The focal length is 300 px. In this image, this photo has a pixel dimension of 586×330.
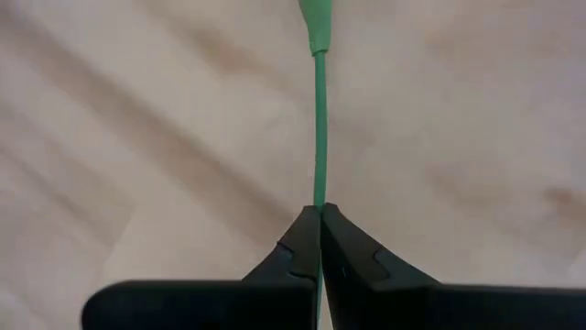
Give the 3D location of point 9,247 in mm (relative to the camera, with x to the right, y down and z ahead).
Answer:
(-164, 47, 169)

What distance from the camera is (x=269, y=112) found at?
5.64 inches

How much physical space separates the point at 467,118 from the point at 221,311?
0.441 ft

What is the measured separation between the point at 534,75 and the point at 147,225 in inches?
7.73

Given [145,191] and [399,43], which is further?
[145,191]

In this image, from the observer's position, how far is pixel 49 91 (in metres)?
0.160

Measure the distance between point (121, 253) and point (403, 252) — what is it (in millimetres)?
147

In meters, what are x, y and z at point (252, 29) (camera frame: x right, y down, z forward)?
(-0.020, -0.066, 0.142)

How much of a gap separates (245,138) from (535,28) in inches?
5.35

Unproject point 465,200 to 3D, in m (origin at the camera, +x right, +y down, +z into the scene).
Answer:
(0.078, 0.015, 0.133)

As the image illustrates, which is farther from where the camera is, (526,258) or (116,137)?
(116,137)

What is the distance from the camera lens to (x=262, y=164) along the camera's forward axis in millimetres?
145

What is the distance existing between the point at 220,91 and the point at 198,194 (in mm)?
53

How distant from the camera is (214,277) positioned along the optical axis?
152 millimetres

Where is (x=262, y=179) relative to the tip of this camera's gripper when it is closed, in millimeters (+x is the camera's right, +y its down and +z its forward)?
(-26, -12, 37)

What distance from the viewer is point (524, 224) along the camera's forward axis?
13.0 centimetres

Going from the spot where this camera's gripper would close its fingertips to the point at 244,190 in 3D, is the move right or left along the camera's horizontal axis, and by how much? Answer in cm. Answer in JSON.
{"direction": "left", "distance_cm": 3.6}

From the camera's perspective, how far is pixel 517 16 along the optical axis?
0.413ft

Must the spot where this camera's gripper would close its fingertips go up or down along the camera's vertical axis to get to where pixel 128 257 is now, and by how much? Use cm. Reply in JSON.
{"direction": "down", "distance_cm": 3.0}

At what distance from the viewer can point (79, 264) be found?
163 mm

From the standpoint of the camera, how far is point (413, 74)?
0.436 feet

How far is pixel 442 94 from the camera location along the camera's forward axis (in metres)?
0.132

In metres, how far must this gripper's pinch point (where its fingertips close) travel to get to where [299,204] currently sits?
0.036

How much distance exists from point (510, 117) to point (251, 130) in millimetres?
117
